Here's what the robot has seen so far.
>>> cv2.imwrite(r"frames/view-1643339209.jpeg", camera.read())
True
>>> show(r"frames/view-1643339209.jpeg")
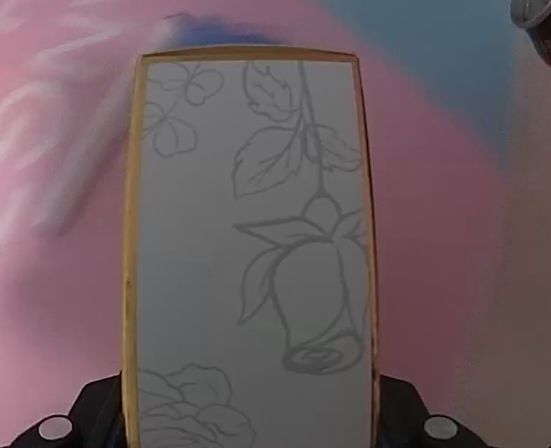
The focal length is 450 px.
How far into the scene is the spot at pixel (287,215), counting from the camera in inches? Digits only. 3.1
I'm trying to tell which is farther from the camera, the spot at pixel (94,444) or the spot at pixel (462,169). spot at pixel (462,169)
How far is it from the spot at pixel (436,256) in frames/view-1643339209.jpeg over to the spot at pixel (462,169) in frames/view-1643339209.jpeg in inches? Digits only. 1.8
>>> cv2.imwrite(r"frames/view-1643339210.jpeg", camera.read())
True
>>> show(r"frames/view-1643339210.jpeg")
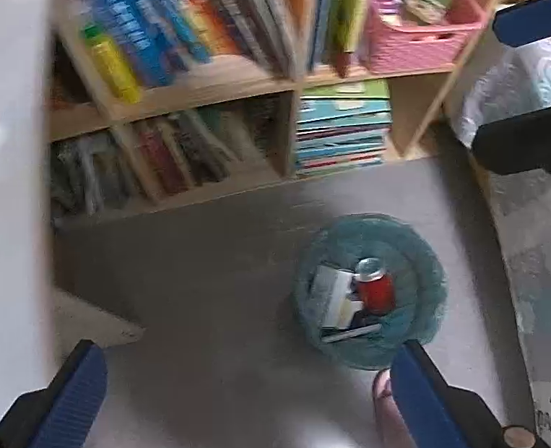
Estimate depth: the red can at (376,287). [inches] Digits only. 31.8
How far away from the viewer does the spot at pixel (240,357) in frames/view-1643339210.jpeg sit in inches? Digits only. 34.7
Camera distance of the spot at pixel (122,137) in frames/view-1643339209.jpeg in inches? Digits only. 7.8
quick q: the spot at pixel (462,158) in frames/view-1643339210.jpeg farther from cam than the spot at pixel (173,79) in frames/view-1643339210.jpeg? yes
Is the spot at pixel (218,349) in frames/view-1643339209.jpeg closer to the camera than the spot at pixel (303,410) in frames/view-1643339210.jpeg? yes
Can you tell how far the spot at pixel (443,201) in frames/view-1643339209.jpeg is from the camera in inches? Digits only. 7.6
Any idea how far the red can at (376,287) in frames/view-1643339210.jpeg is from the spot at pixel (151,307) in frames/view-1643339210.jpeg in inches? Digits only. 18.1
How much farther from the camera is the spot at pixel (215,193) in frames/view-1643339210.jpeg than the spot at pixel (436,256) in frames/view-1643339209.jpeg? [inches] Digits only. 31.6
